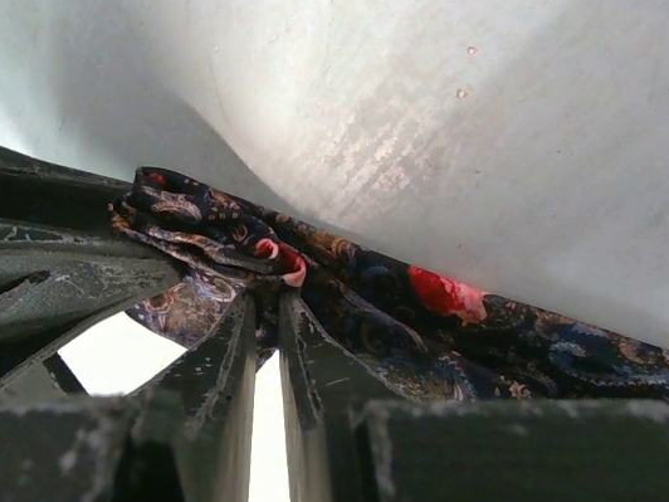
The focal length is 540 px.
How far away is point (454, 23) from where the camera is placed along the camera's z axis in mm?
106

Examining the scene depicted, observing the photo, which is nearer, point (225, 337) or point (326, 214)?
point (225, 337)

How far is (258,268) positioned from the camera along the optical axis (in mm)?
137

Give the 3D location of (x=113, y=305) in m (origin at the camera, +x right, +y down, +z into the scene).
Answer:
(-0.061, 0.015, 0.145)

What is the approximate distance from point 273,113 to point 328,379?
0.242 ft

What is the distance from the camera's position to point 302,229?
0.458 feet

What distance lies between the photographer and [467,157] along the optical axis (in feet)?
0.377

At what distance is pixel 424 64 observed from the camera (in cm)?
11.2

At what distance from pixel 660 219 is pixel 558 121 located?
0.024 meters

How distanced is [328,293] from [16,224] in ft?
0.262

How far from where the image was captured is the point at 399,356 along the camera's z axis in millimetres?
131

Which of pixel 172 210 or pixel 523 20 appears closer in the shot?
pixel 523 20

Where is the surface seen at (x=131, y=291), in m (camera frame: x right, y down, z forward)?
(-0.055, 0.011, 0.142)

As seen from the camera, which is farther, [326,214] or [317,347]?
[326,214]

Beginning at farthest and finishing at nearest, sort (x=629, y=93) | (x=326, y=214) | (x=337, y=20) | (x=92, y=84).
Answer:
(x=92, y=84)
(x=326, y=214)
(x=337, y=20)
(x=629, y=93)

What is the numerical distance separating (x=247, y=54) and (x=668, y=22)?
0.086 meters

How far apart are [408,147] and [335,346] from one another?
0.047 metres

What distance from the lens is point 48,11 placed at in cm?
16.5

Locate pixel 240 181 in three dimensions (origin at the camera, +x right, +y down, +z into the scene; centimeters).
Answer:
(-2.7, -1.9, 15.0)

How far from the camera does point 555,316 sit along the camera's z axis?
0.114 meters

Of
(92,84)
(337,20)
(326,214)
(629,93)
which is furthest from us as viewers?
(92,84)

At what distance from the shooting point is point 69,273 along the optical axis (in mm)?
131
